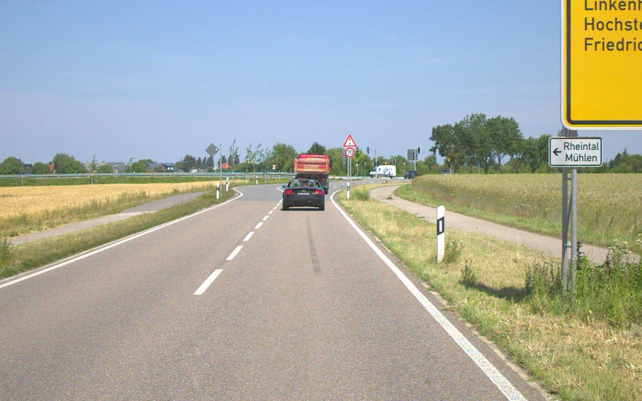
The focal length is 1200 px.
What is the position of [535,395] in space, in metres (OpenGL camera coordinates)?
(1.51, -1.36, -8.45)

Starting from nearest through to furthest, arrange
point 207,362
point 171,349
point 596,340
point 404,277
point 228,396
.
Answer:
point 228,396 < point 207,362 < point 171,349 < point 596,340 < point 404,277

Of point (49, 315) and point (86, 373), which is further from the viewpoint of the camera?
point (49, 315)

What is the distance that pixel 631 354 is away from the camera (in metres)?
10.1

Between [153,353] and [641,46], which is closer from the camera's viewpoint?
[153,353]

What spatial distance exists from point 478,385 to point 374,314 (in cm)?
428

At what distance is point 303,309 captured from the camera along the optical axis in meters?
13.7

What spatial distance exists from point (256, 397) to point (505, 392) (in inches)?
69.1

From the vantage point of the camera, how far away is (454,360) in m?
9.98

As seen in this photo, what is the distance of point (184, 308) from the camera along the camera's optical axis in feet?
44.7

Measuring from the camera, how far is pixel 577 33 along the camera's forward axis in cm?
1316

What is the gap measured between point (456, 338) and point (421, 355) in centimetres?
123

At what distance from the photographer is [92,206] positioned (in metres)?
61.1

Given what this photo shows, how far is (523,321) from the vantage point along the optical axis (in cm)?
1202

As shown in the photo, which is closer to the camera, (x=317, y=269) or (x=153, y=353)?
(x=153, y=353)

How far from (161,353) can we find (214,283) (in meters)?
6.52

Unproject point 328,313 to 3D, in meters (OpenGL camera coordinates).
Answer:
(0.08, -1.25, -13.28)

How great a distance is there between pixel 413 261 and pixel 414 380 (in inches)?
471

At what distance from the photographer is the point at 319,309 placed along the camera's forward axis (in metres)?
13.7

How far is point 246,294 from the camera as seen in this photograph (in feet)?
50.1

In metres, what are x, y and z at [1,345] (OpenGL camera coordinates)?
(-2.89, -1.30, -10.87)

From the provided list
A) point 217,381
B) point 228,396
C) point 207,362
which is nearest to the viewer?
point 228,396

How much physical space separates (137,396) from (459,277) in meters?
9.46
